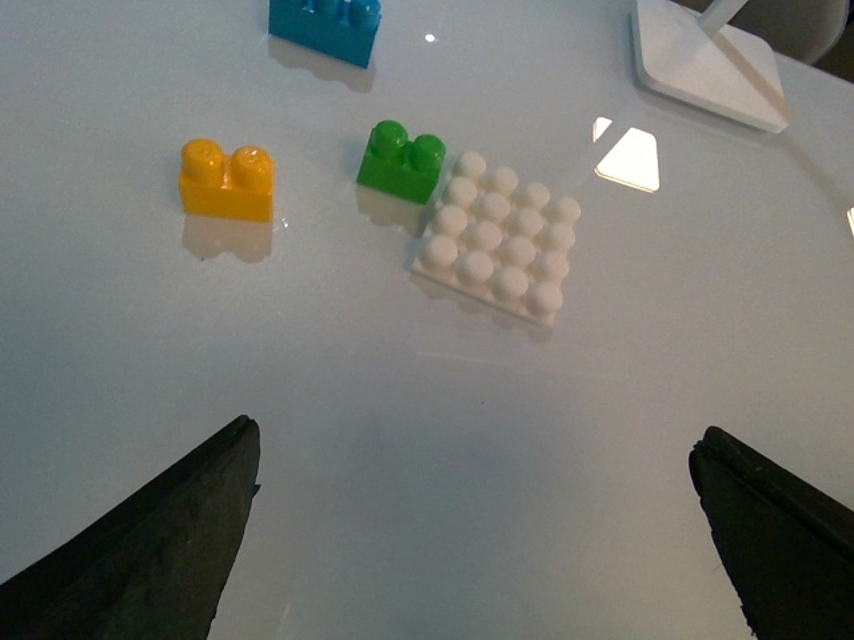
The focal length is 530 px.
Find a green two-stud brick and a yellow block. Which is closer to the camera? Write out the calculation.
Green two-stud brick: at (402, 167), depth: about 41.8 cm
Yellow block: at (220, 186), depth: about 36.4 cm
Comparison: 36.4 < 41.8
Closer to the camera: yellow block
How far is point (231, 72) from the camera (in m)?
0.459
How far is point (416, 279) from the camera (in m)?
0.430
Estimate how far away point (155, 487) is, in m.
0.077
